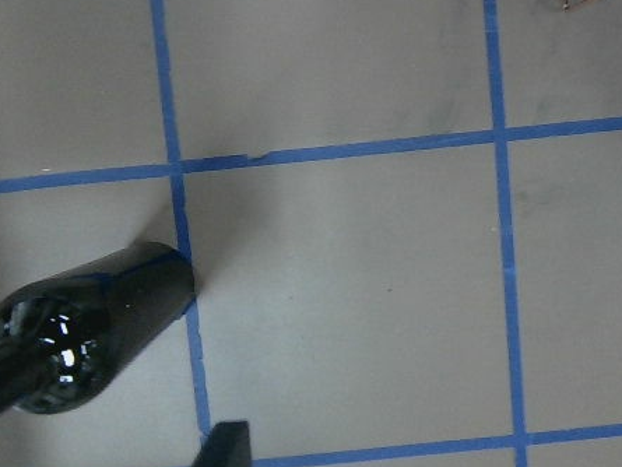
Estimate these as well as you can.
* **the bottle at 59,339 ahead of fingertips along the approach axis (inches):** 7
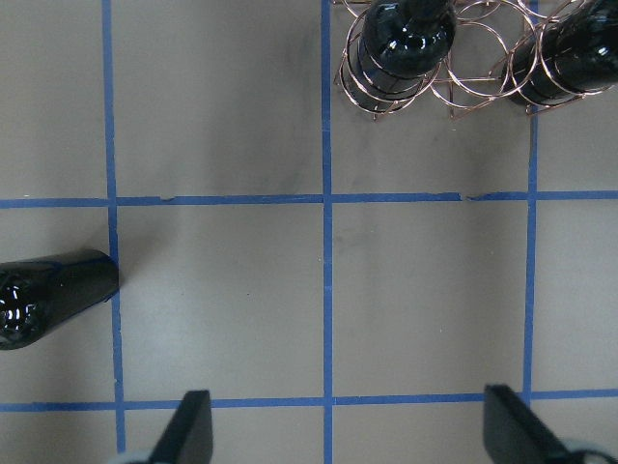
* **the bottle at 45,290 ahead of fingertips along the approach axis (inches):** 8
